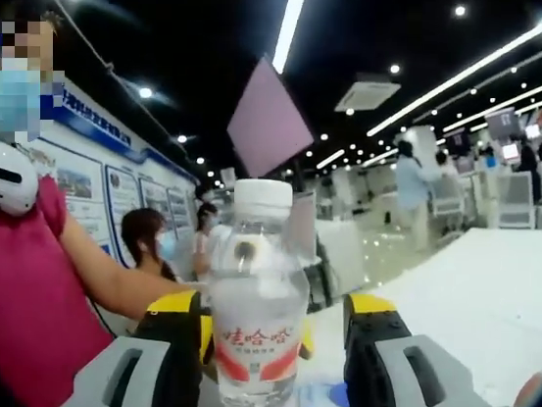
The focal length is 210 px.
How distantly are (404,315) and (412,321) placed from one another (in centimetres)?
4.0

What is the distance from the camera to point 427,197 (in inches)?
88.30

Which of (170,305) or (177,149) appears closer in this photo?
(170,305)

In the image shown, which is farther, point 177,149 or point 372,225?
point 372,225

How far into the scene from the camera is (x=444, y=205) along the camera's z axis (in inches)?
79.65

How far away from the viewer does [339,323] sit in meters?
0.49

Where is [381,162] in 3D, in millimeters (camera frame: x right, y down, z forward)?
(2821, -1050, 4703)

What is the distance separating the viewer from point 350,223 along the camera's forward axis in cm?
203.4

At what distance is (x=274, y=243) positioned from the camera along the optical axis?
0.12 meters

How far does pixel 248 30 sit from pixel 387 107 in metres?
3.53

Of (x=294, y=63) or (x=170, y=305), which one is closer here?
(x=170, y=305)

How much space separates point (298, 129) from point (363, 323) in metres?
0.61

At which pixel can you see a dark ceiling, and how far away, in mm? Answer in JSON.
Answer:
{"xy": [197, 31], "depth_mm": 1441}

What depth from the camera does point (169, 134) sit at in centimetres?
327.1

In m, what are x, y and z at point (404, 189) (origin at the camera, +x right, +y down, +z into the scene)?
(1.795, -0.186, 2.390)

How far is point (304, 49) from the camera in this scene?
2085 mm

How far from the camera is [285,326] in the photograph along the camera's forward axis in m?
0.10

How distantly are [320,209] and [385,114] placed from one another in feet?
9.32
